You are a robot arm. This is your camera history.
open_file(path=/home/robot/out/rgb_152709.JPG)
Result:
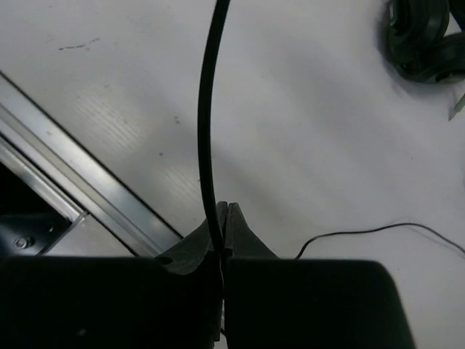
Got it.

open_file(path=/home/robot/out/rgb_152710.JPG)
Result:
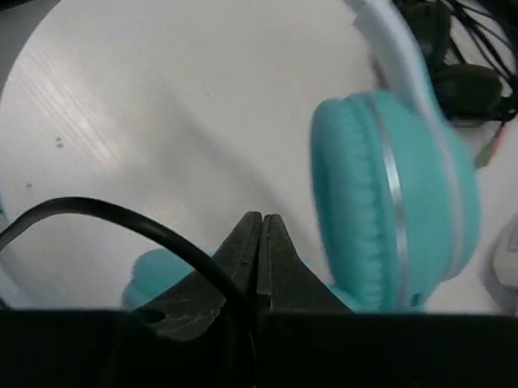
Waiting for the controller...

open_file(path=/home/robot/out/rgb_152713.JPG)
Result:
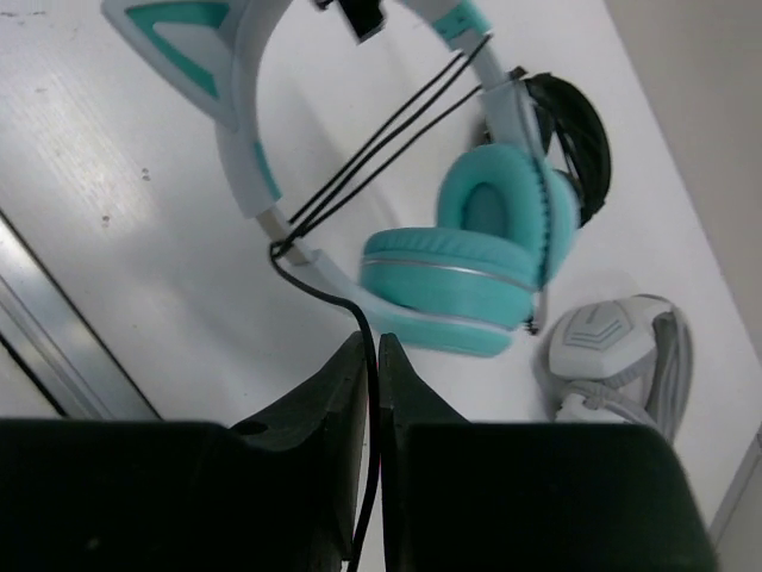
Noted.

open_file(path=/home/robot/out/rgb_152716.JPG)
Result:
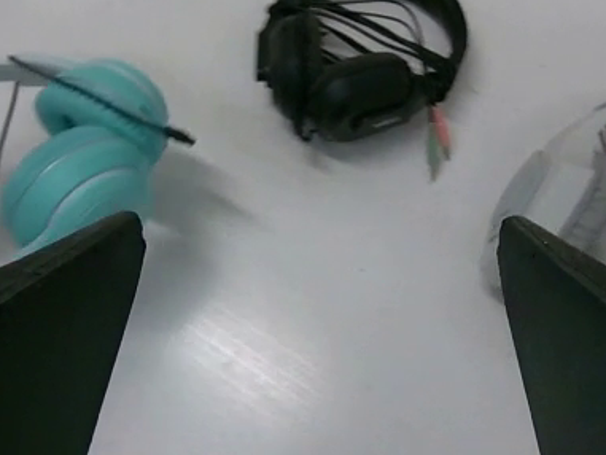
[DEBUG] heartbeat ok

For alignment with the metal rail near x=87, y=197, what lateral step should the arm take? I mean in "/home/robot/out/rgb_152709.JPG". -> That's 0.14 metres left.
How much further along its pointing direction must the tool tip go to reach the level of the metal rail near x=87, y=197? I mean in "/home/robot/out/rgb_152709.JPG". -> Looks like 0.07 metres.
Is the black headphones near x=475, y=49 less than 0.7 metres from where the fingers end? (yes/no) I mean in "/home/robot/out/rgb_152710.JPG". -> Yes
